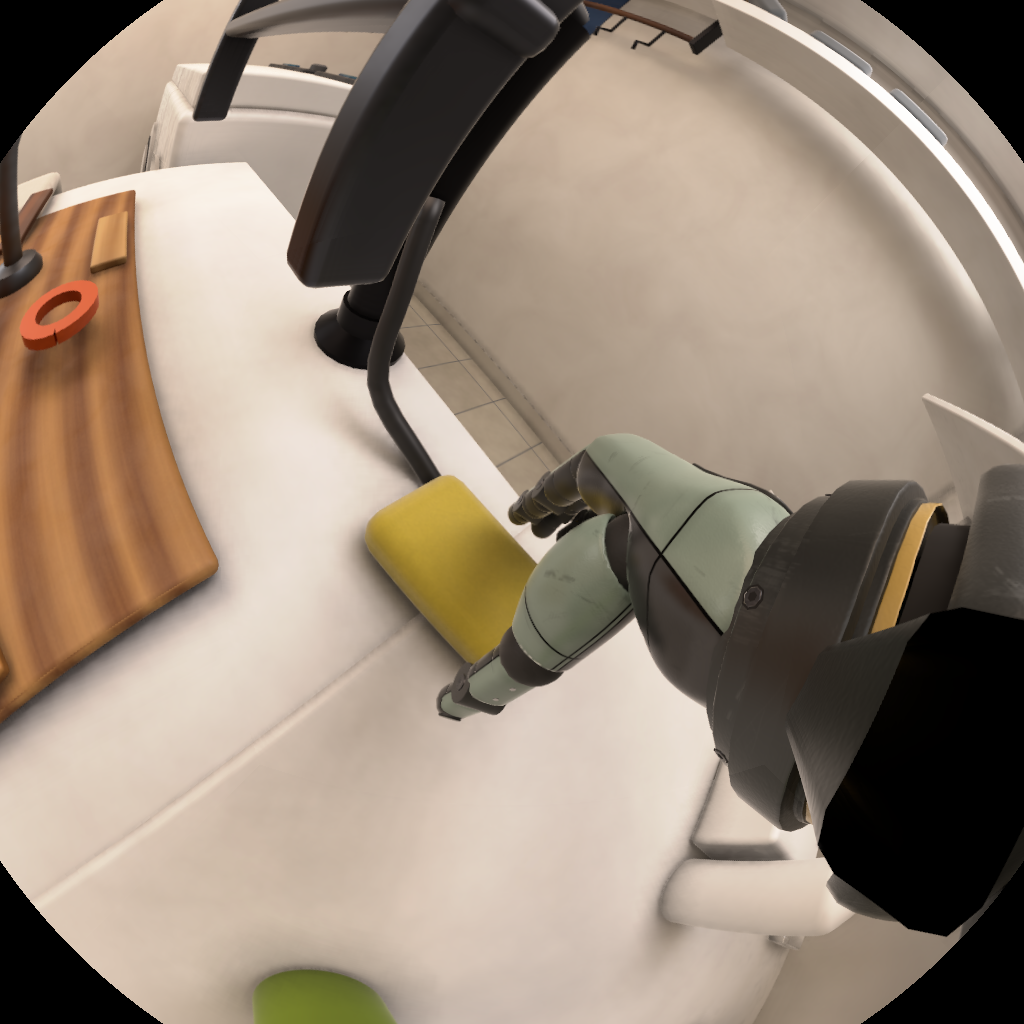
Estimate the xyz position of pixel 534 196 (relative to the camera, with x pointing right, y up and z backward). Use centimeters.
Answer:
(10.4, 145.7, -129.2)

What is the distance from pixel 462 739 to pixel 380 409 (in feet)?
0.710

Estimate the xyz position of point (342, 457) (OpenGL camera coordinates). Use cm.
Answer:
(-11.8, 3.8, -23.9)

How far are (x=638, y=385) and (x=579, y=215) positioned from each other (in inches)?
32.13

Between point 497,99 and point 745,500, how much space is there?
25.9cm

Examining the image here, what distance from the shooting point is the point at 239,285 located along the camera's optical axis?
24.5 cm

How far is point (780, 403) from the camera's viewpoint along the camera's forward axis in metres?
1.145

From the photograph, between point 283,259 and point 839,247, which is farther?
point 839,247

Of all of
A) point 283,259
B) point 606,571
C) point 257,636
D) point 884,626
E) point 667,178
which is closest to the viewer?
point 884,626

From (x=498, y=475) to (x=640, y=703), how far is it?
0.762ft

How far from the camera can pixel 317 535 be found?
0.205 m

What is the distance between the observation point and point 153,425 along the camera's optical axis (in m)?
0.146

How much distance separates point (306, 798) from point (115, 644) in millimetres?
128

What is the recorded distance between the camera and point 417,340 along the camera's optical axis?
68.01 inches

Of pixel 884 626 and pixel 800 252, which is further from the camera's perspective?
pixel 800 252

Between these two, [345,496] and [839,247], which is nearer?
[345,496]

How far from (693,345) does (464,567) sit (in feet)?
4.807

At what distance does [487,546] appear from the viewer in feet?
0.738

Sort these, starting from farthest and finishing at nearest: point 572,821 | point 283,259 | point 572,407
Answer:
point 572,407, point 283,259, point 572,821

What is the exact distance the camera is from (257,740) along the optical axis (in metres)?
0.132

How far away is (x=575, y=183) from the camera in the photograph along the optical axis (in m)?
1.167

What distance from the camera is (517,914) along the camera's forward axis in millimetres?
136

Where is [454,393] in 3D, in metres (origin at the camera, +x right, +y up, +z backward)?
(-0.271, 0.558, -1.684)
